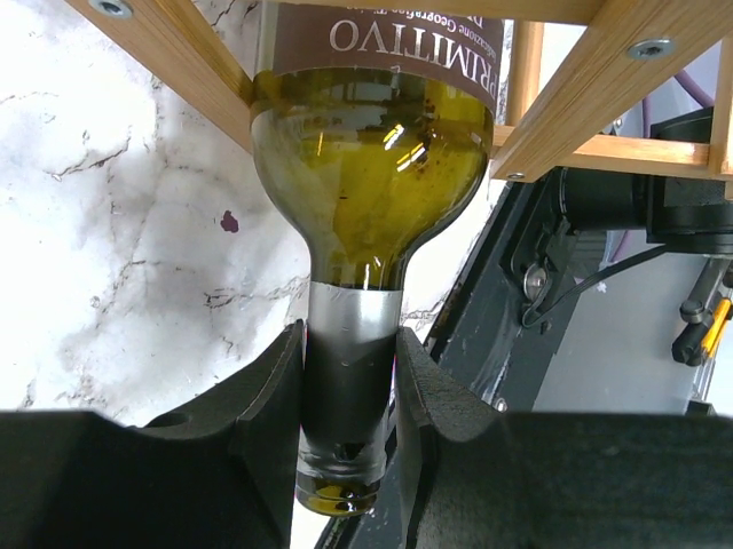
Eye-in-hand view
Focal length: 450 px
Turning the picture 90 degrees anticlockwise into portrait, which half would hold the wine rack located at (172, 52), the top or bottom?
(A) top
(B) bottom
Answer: (B)
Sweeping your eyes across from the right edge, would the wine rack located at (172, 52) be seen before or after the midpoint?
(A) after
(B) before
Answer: (A)
